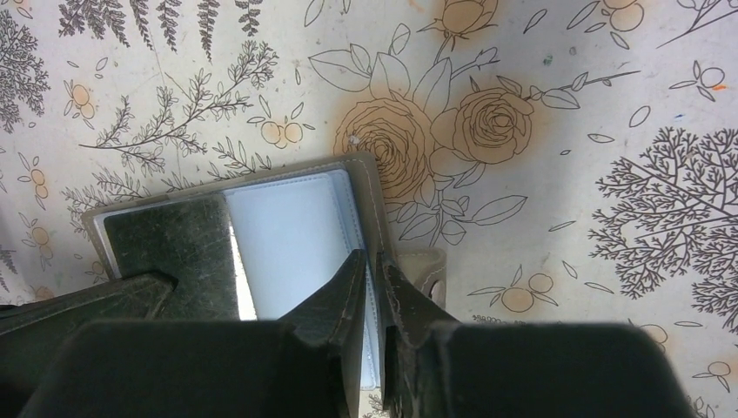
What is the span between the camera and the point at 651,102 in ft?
0.380

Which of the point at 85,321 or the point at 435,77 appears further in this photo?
the point at 85,321

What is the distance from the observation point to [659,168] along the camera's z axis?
0.120 metres

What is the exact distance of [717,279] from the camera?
0.123m

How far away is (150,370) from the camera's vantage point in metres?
0.031

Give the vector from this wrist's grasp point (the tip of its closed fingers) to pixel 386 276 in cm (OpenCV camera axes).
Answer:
(0.5, 0.1, -3.5)

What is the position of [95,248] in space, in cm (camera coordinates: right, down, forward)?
(-15.3, 2.0, 20.6)

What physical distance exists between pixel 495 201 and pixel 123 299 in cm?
16.1

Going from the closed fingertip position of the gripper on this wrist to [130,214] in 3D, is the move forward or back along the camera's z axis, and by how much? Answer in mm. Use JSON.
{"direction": "forward", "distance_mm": 31}

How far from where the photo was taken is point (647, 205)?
4.86 inches

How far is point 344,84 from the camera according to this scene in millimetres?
142

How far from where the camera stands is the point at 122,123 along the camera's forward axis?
0.178m

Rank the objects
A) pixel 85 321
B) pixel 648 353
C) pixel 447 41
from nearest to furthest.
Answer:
pixel 648 353 < pixel 447 41 < pixel 85 321

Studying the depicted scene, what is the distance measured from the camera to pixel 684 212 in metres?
0.121

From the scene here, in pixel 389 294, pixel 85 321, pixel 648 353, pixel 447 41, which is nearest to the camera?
pixel 648 353

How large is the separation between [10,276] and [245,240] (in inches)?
7.33

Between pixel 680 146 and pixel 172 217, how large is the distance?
7.81 inches

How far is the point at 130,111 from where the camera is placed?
174 millimetres

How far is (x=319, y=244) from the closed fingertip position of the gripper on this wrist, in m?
0.024

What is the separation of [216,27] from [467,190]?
0.120m

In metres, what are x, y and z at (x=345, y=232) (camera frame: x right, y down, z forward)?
(-0.011, 0.008, 0.154)

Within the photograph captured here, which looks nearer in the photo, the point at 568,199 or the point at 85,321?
the point at 568,199

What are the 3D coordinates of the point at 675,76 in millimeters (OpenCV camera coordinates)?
(91, -41, 112)

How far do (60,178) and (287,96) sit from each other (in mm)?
145

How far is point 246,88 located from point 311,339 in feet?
0.400

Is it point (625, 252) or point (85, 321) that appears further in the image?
point (85, 321)

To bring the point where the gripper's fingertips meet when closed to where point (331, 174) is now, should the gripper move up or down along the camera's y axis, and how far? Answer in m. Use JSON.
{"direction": "up", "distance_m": 0.034}
